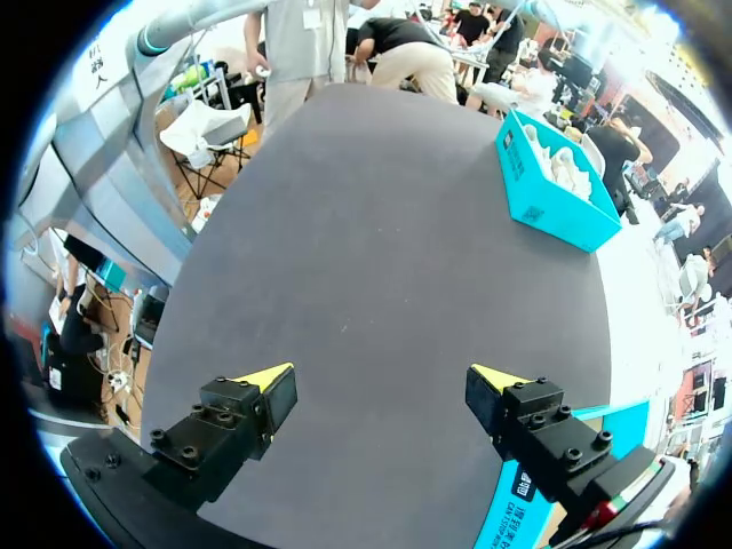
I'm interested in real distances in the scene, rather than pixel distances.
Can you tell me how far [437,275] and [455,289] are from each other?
1.58 inches

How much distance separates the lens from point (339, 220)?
16.68 inches

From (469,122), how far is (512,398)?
34.41 inches

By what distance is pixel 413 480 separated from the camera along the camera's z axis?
10.23 inches

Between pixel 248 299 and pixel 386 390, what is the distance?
0.26 metres

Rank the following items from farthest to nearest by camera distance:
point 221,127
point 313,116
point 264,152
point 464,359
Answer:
point 221,127, point 313,116, point 264,152, point 464,359

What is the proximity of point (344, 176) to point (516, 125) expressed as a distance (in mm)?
484

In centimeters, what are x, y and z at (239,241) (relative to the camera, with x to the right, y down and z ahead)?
(-26.4, -7.3, 38.4)

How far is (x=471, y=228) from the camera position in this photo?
1.482 feet

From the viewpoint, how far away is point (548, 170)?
0.49 m

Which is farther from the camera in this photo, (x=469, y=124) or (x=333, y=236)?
(x=469, y=124)

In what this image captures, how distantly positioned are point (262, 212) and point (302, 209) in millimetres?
84

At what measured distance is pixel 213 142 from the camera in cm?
105.8

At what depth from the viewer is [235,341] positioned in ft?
1.03

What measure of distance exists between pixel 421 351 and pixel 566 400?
1.074ft

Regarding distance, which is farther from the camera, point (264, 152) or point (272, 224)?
point (264, 152)

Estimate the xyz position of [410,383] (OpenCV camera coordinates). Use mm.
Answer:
(39, 147, 323)

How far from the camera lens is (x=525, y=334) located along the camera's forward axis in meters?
0.37

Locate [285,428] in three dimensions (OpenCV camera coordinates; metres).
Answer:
(-0.138, 0.209, 0.275)

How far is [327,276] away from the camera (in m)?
0.38

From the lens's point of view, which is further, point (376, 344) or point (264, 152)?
point (264, 152)

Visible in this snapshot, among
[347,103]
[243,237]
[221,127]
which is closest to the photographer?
[243,237]

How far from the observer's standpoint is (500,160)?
0.57 metres
